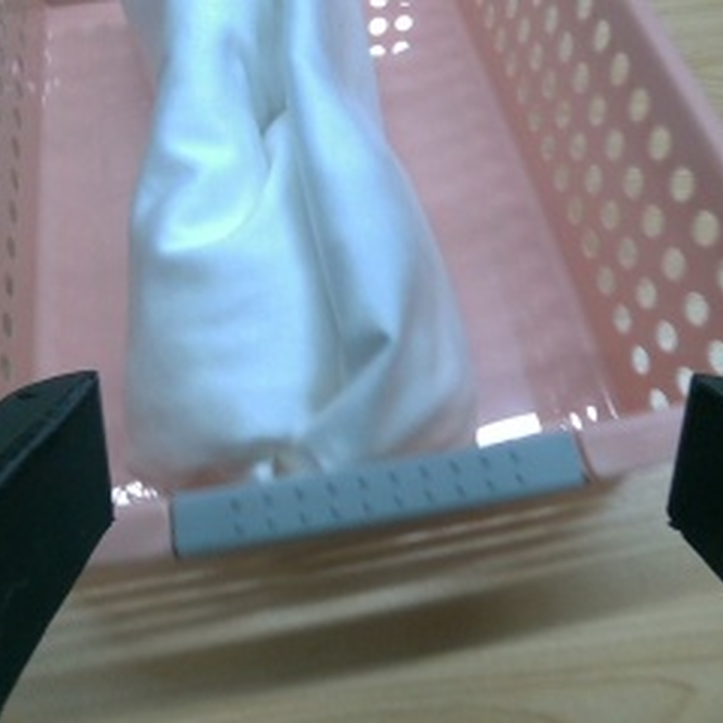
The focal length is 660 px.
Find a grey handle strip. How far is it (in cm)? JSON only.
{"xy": [257, 513], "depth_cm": 12.0}
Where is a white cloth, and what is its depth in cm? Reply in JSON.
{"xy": [299, 372], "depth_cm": 15.1}
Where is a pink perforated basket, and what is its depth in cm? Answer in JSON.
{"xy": [634, 278], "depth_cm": 20.1}
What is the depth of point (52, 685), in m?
0.182
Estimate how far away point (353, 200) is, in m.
0.155
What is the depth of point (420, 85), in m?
0.286
